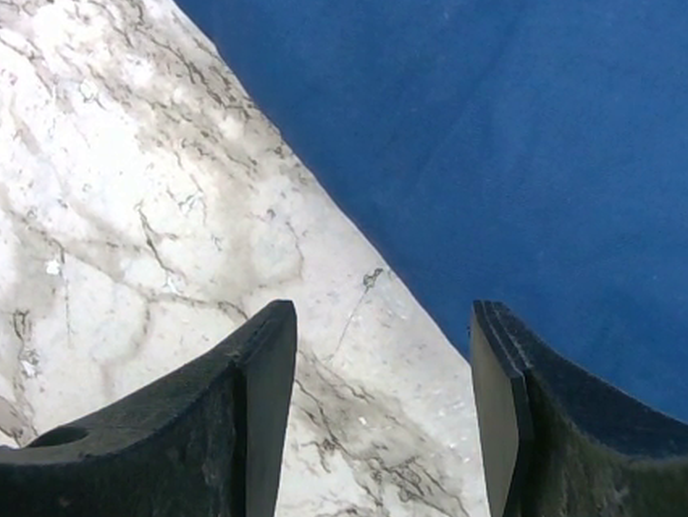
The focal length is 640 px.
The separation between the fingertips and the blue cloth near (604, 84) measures 0.114 m.
